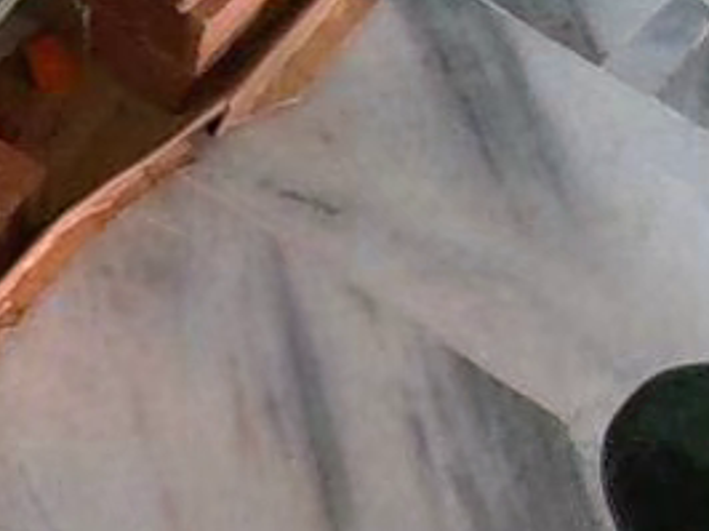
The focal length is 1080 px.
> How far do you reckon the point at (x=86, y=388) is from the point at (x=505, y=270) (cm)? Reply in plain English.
The direct distance between the point at (x=86, y=388) and the point at (x=505, y=270) works out to 34.0 cm.
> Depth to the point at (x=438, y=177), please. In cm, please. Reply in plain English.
The camera's distance to the point at (x=438, y=177) comes out to 89.8 cm.
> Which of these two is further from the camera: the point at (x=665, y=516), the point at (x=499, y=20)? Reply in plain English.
Of the point at (x=665, y=516) and the point at (x=499, y=20), the more remote from the camera is the point at (x=499, y=20).
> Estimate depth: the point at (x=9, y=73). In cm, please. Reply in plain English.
From the viewpoint of this photo, the point at (x=9, y=73) is 83.3 cm away.
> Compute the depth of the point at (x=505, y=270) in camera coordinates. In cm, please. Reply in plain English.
By my estimate, the point at (x=505, y=270) is 87.5 cm from the camera.
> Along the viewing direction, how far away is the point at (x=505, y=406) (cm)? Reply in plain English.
Relative to the camera, the point at (x=505, y=406) sits at a depth of 82.5 cm.
